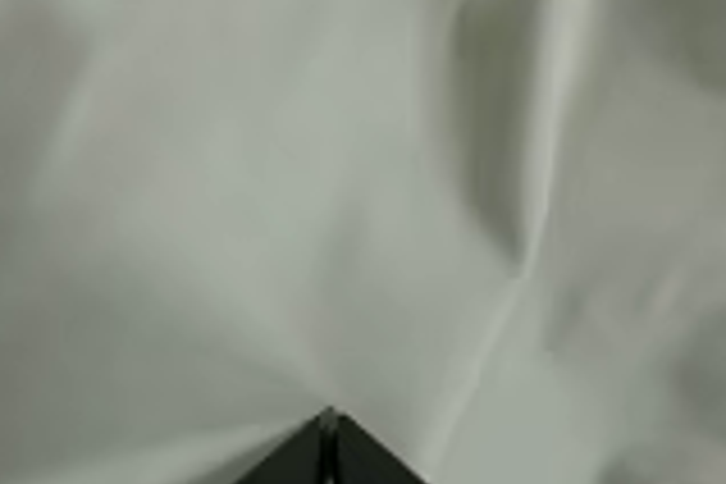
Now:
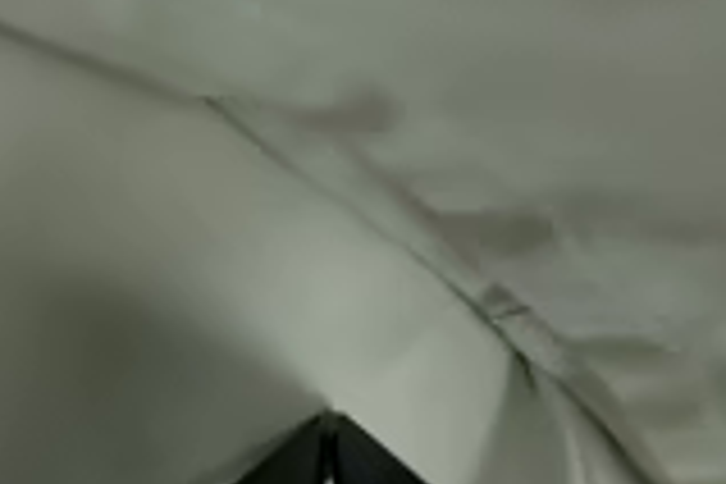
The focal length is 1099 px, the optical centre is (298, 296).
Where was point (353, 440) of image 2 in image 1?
on the gripper
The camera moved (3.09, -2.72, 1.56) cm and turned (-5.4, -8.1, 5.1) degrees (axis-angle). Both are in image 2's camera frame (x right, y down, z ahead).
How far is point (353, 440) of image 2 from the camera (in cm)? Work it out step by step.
Match in image 1: it moves with the camera, so can't triangulate
Depth ≈ 16.1 cm
